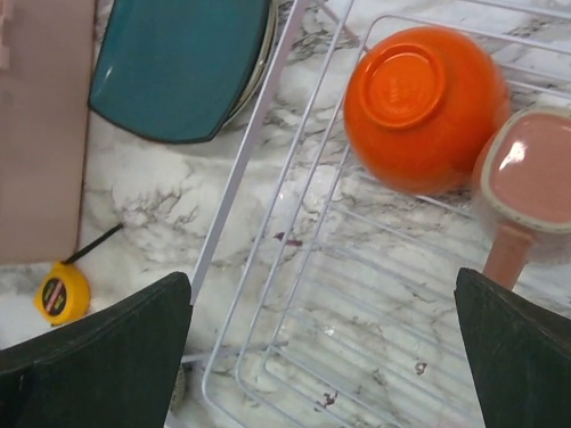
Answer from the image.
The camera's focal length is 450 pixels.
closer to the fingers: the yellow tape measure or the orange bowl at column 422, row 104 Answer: orange bowl
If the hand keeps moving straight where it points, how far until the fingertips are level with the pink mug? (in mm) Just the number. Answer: 46
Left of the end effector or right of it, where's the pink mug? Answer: right
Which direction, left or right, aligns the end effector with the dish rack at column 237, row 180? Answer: left
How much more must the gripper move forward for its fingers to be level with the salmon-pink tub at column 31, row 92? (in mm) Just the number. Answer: 282
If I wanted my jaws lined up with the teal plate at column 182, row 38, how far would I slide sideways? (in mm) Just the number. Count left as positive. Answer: +132
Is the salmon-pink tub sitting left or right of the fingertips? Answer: left
